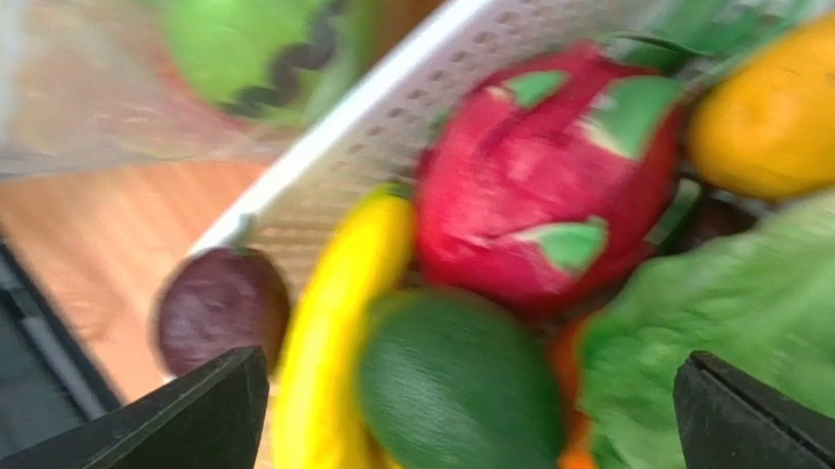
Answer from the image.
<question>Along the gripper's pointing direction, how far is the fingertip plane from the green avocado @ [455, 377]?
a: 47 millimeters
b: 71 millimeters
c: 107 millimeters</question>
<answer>a: 47 millimeters</answer>
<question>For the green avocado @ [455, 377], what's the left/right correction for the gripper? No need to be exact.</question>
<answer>4 millimeters left</answer>
